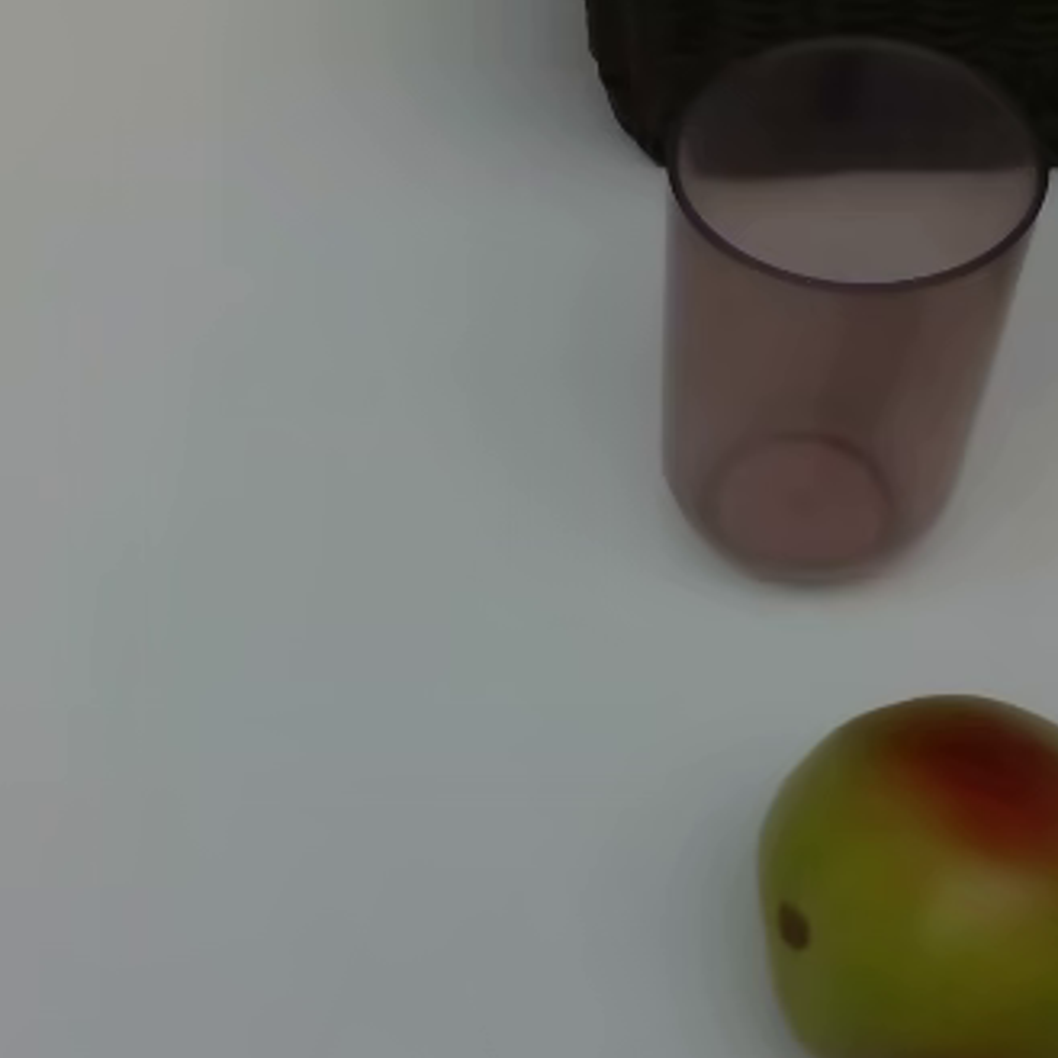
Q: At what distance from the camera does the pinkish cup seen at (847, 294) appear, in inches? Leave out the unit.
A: 11.7
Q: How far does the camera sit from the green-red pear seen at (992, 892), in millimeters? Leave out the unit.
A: 276
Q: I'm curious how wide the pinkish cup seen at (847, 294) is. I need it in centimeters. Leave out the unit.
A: 5.6
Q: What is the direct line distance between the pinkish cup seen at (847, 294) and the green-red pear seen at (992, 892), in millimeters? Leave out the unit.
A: 92
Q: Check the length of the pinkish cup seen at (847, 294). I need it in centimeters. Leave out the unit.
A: 9.6
